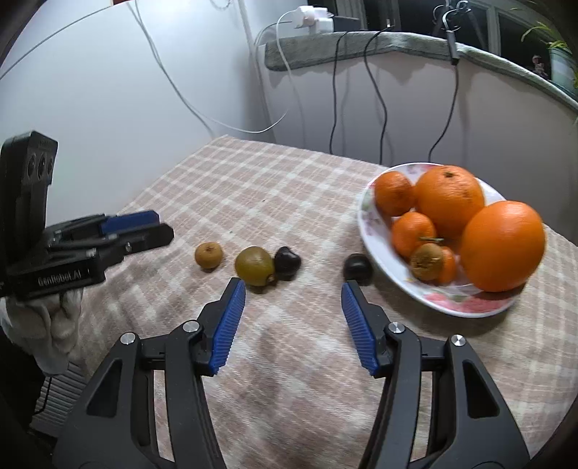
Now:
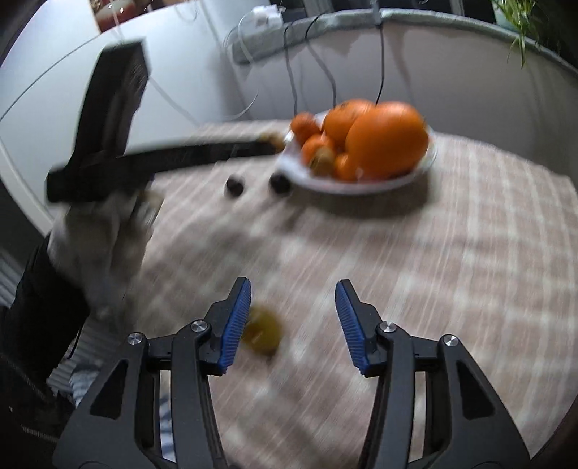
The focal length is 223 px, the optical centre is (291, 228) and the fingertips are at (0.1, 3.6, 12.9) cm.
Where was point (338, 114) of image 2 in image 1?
[443, 189]
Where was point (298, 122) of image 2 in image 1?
[389, 187]
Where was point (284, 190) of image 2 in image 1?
[362, 275]
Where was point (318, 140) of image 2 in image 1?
[418, 222]
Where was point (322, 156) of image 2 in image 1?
[433, 257]
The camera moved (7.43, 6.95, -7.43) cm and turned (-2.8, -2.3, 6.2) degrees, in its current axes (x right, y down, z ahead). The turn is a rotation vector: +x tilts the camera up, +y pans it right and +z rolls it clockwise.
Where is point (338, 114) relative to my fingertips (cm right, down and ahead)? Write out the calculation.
Same point in image 1: (443, 189)
Lens distortion: too large to triangulate
Depth ≈ 21.1 cm
Right of the camera ≈ 5.0 cm
Down from the camera ≈ -12.0 cm
From the fingertips = (right, down, depth) − fingertips = (5.0, -12.0, 21.1) − (0.1, 3.6, 12.9) = (4.9, -15.6, 8.2) cm
Between the fingers? no
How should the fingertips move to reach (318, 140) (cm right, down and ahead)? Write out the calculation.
Same point in image 1: (418, 222)
Lens distortion: too large to triangulate
Depth ≈ 21.8 cm
Right of the camera ≈ 2.8 cm
Down from the camera ≈ -9.1 cm
From the fingertips = (right, down, depth) − fingertips = (2.8, -9.1, 21.8) − (0.1, 3.6, 12.9) = (2.7, -12.7, 8.9) cm
Between the fingers? no
